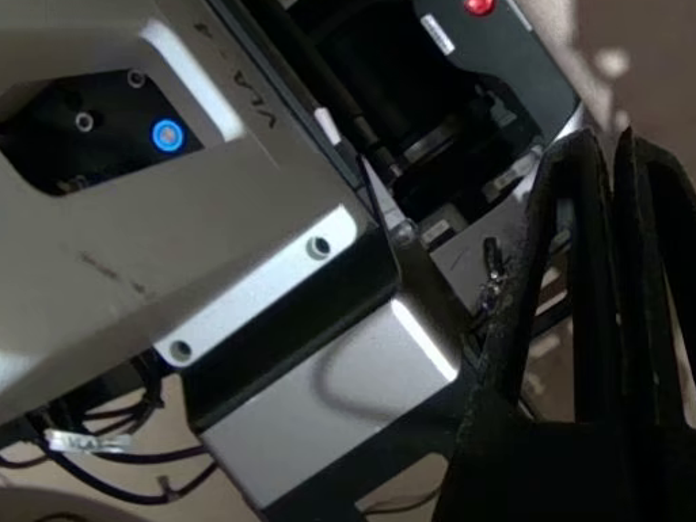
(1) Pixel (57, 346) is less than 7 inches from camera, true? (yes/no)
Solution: No.
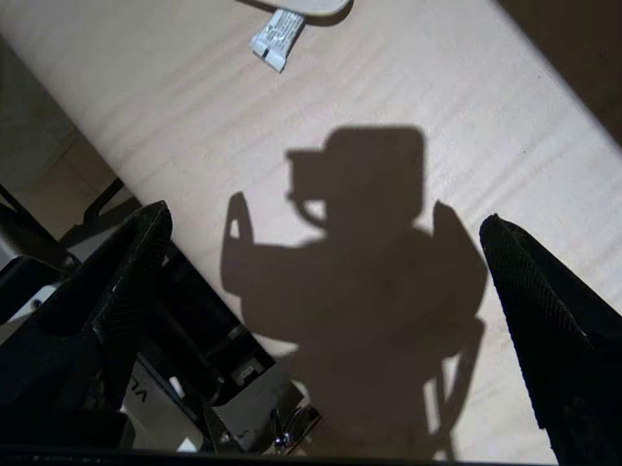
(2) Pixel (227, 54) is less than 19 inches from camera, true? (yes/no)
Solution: Yes.
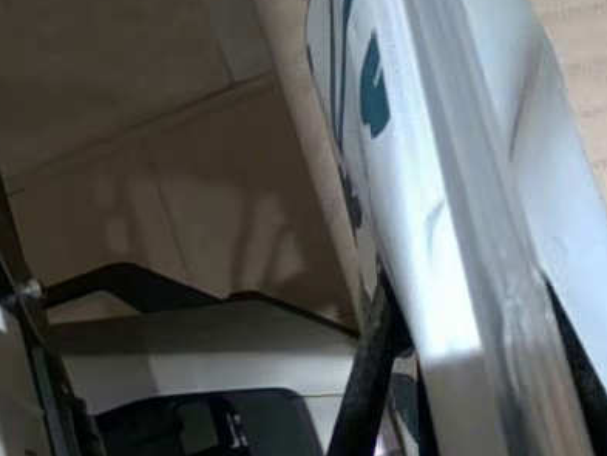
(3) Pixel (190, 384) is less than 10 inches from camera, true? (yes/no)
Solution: No.
